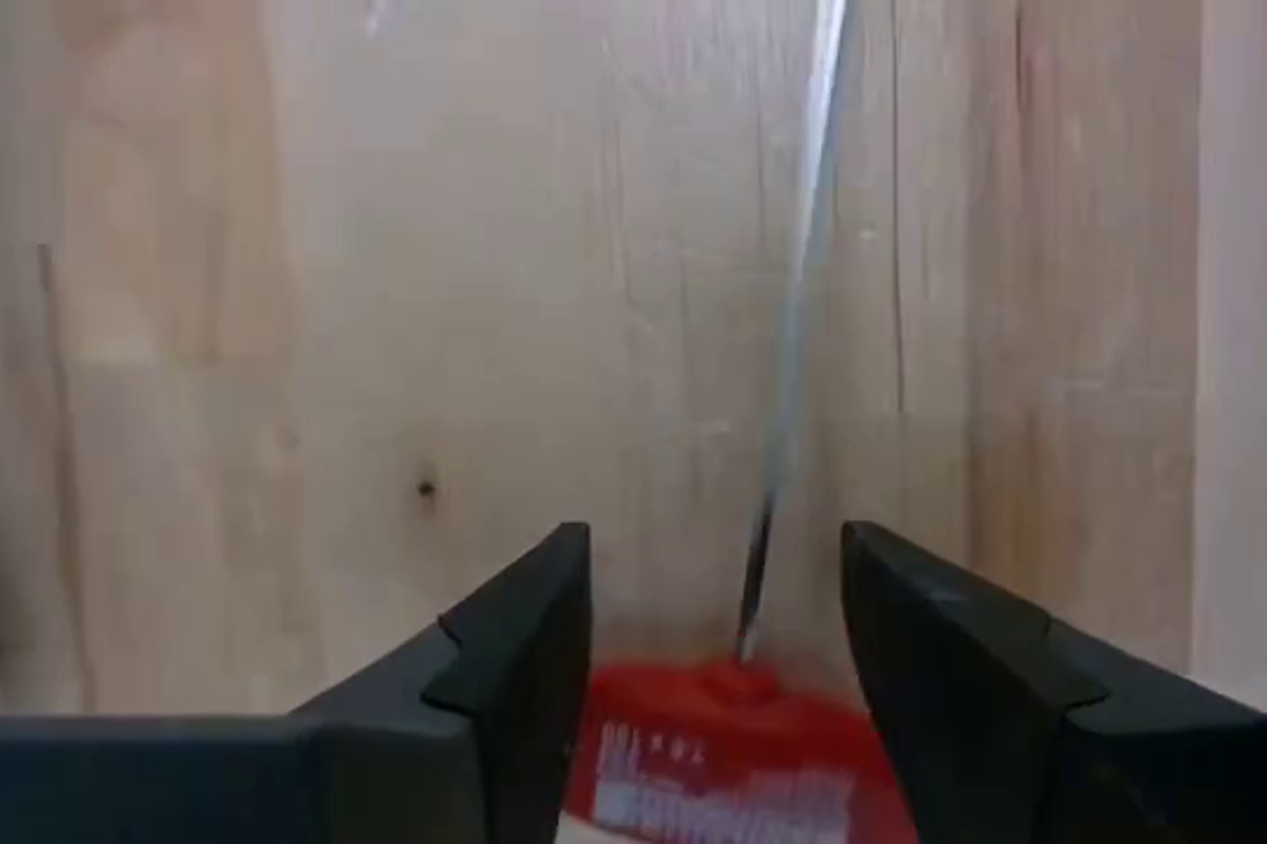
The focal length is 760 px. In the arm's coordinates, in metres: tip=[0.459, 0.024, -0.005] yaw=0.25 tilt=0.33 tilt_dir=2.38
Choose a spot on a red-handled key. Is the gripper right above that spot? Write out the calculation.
Red-handled key: at (721, 739)
Spot straight below the gripper: (727, 561)
Offset right in the picture ≈ 0.000 m
Offset up in the picture ≈ -0.024 m
Picture right, in the arm's axes = (cos(yaw), sin(yaw)) = (cos(0.25), sin(0.25)) = (0.969, 0.247)
Picture up, in the arm's axes = (-sin(yaw), cos(yaw)) = (-0.247, 0.969)
Move = offset right × picture right + offset up × picture up = 0.000 × (0.969, 0.247) + (-0.024) × (-0.247, 0.969) = (0.006, -0.023) m
Target = tip + move = (0.459, 0.024) + (0.006, -0.023) = (0.465, 0.001) m
Distance to move = √(0.006² + (-0.023)²) = 0.024 m
Lined up (within 0.02 m)? 0.024 ≥ 0.02, so no
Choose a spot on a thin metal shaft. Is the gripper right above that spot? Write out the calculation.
Thin metal shaft: at (794, 352)
Spot straight below the gripper: (727, 561)
Offset right in the picture ≈ 0.010 m
Offset up in the picture ≈ 0.031 m
Picture right, in the arm's axes = (cos(yaw), sin(yaw)) = (cos(0.25), sin(0.25)) = (0.969, 0.247)
Picture up, in the arm's axes = (-sin(yaw), cos(yaw)) = (-0.247, 0.969)
Move = offset right × picture right + offset up × picture up = 0.010 × (0.969, 0.247) + 0.031 × (-0.247, 0.969) = (0.002, 0.033) m
Target = tip + move = (0.459, 0.024) + (0.002, 0.033) = (0.461, 0.057) m
Distance to move = √(0.002² + 0.033²) = 0.033 m
Lined up (within 0.02 m)? 0.033 ≥ 0.02, so no
